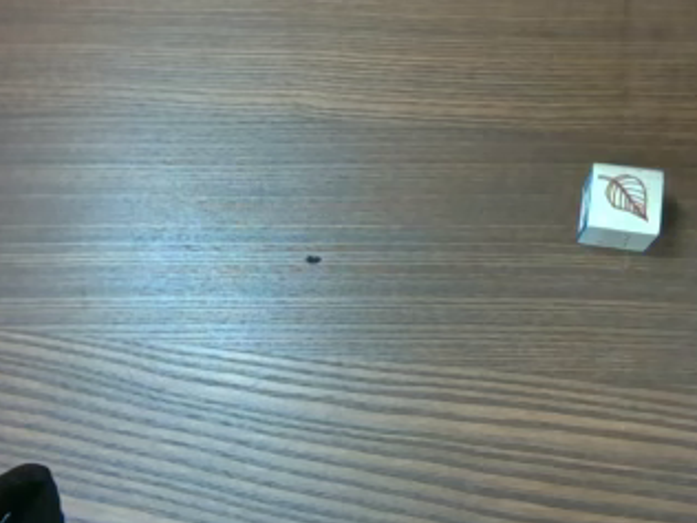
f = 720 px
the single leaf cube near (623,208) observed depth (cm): 29.4
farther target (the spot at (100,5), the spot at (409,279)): spot at (100,5)
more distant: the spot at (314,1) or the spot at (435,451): spot at (314,1)
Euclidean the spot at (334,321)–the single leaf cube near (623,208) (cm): 13.9
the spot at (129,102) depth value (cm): 38.6
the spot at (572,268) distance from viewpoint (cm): 32.2
